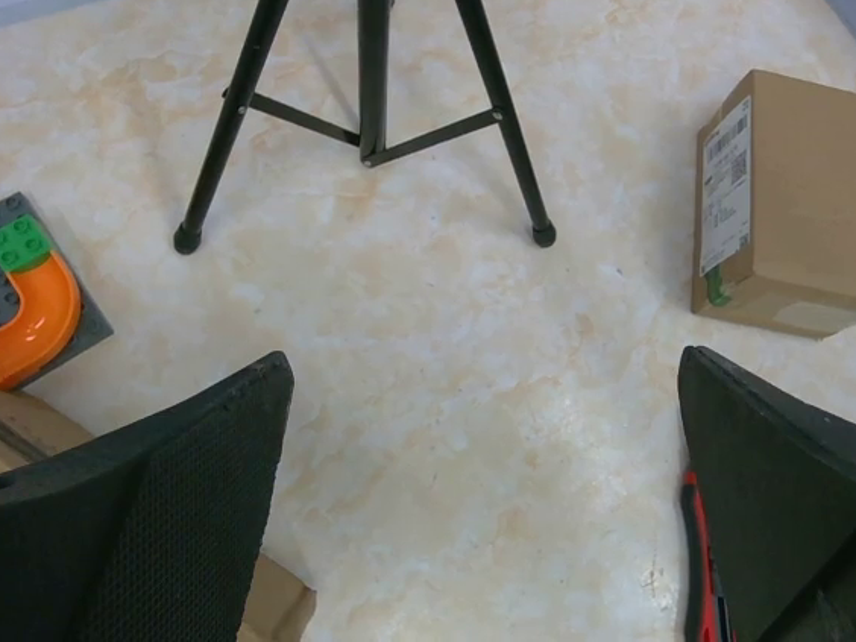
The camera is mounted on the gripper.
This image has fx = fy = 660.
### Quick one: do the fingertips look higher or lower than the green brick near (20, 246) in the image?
The fingertips are lower in the image.

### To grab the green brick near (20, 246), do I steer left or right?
Pretty sure it's left.

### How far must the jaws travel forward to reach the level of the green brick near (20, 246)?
8.5 in more.

